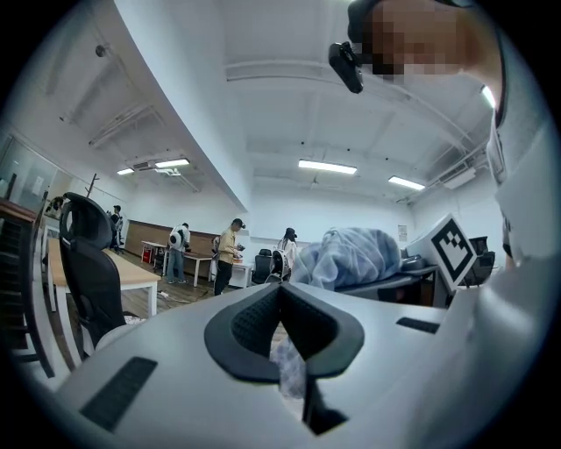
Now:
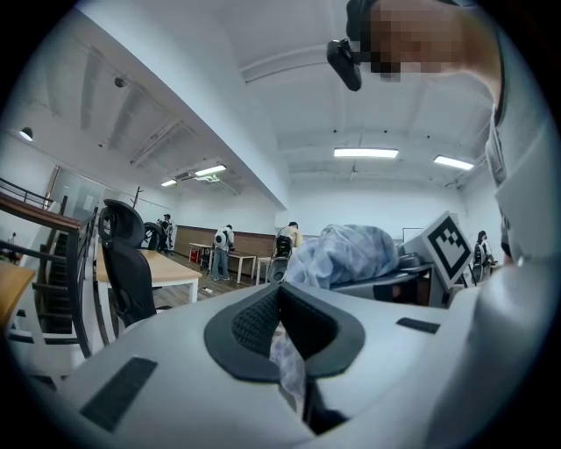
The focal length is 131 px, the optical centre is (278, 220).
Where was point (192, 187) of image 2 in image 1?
[150, 178]
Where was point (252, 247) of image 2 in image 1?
[210, 249]
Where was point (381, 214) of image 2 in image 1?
[336, 222]
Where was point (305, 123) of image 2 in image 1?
[276, 130]
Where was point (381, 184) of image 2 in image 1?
[338, 196]
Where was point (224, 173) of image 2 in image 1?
[187, 168]
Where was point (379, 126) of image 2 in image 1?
[343, 144]
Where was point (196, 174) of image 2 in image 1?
[157, 165]
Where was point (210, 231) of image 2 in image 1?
[165, 228]
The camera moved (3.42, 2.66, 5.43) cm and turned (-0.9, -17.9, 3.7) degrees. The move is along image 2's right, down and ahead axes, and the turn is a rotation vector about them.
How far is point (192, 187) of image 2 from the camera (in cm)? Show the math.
Same point in image 1: (150, 178)
Lens distortion: too large to triangulate
Depth by eye ~ 453.5 cm
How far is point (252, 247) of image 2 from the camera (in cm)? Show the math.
Same point in image 1: (210, 249)
Lens distortion: too large to triangulate
Depth by eye ~ 369.7 cm
